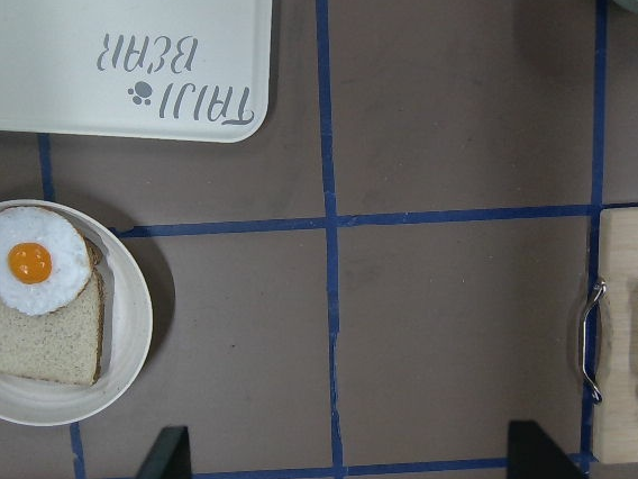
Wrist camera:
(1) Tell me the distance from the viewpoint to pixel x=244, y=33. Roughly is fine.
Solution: 433 mm
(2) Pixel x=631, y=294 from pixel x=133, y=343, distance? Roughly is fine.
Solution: 441 mm
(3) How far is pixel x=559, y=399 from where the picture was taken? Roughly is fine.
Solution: 488 mm
